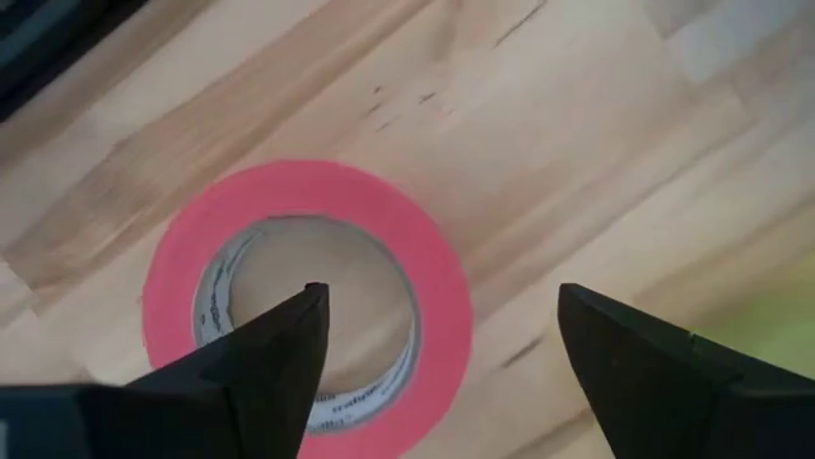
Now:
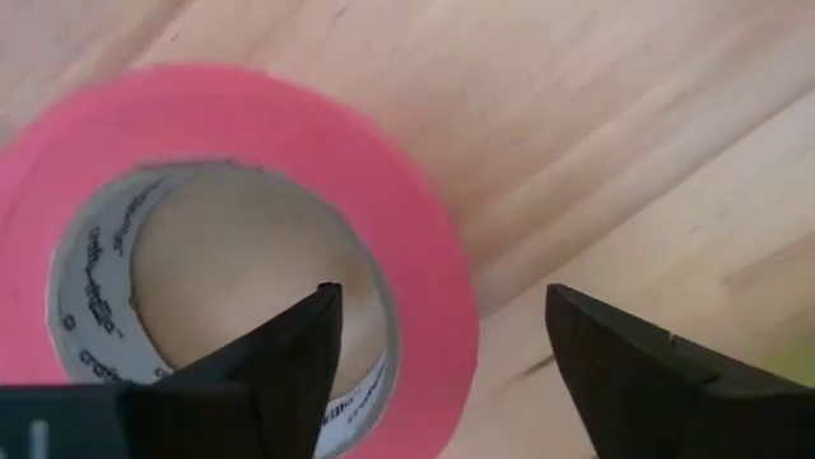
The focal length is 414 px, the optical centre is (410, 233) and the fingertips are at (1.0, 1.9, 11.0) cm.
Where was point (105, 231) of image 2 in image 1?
[227, 260]
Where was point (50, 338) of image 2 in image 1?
[192, 330]
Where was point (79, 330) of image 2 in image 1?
[205, 325]
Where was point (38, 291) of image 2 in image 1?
[187, 297]
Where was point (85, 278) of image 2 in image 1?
[212, 290]
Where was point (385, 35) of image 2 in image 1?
[414, 138]
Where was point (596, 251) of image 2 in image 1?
[551, 276]
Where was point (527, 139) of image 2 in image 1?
[505, 202]
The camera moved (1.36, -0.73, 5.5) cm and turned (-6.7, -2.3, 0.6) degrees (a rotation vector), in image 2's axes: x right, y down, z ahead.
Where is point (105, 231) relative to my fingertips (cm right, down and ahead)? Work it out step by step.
Same point in image 1: (227, 260)
Lens distortion: small
With the camera's turn undone = (227, 260) rotated by (6.7, 2.3, -0.6) degrees = (247, 213)
Shift in x = 247 − 105 = 142 px
Pixels from centre = 247 − 410 = -163 px
Depth = (focal length × move right − pixels from centre × move ahead) / shift = (414 × 1.36 − (-163) × 5.5) / 142 = (563.04 − (-896.5)) / 142 = 1459.54 / 142 = 10.3 cm
Right of the camera = (x − centre x) × depth / focal length = (105 − 410) × 10.3 / 414 = -7.6 cm
Down from the camera = (y − centre y) × depth / focal length = (231 − 233) × 10.3 / 414 = 0.0 cm
From the fingertips = (right, down, depth) − fingertips = (-7.6, 0.0, 10.3) − (1.0, 1.9, 11.0) = (-8.6, -1.9, -0.7) cm
Between the fingers? no
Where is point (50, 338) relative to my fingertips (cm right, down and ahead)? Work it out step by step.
Same point in image 1: (192, 330)
Lens distortion: small
With the camera's turn undone = (192, 330) rotated by (6.7, 2.3, -0.6) degrees = (218, 281)
Shift in x = 218 − 50 = 168 px
Pixels from centre = 218 − 410 = -192 px
Depth = (focal length × move right − pixels from centre × move ahead) / shift = (414 × 1.36 − (-192) × 5.5) / 168 = (563.04 − (-1056)) / 168 = 1619.04 / 168 = 9.6 cm
Right of the camera = (x − centre x) × depth / focal length = (50 − 410) × 9.6 / 414 = -8.3 cm
Down from the camera = (y − centre y) × depth / focal length = (338 − 233) × 9.6 / 414 = 2.4 cm
From the fingertips = (right, down, depth) − fingertips = (-8.3, 2.4, 9.6) − (1.0, 1.9, 11.0) = (-9.3, 0.5, -1.4) cm
Between the fingers? no
